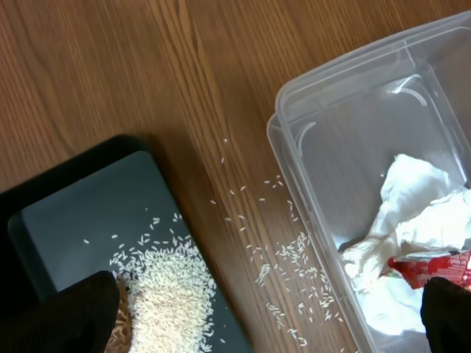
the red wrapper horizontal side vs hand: Right
